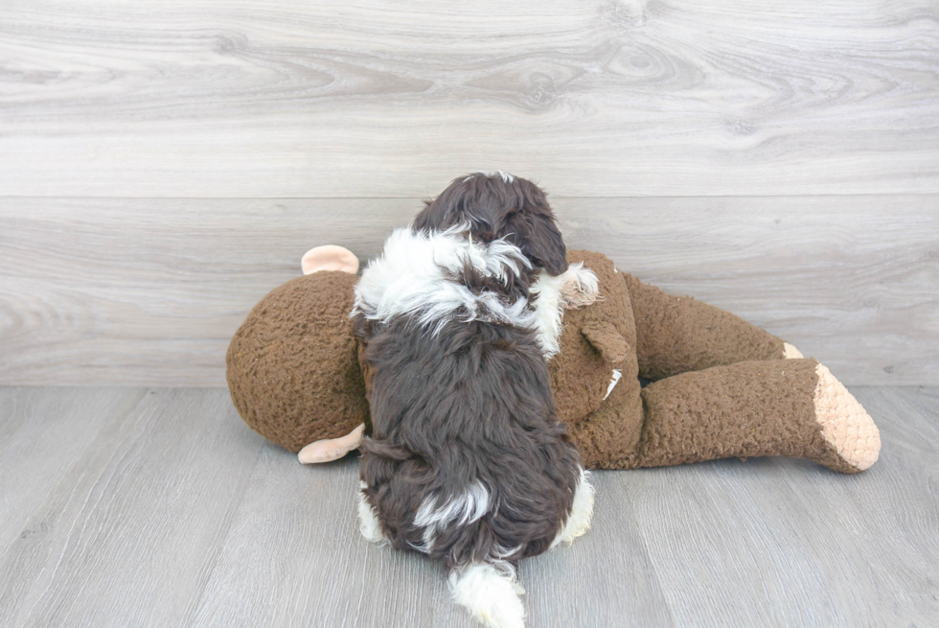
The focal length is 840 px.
Prompt: i need the depth for the brown plush toy at (586, 376)
Response: Close to 59.8 cm.

Prompt: How far off is the brown plush toy at (586, 376) from point (316, 383)?
Response: Estimated: 19.7 cm.

Prompt: What is the distance between the camera and point (756, 249)?
Response: About 71.4 cm.

Prompt: Where along the depth axis is point (201, 337), counting from the camera?
Response: It's 74.7 cm away.

Prompt: Point (316, 383) nearer to the lens than point (519, 440)?
Response: no

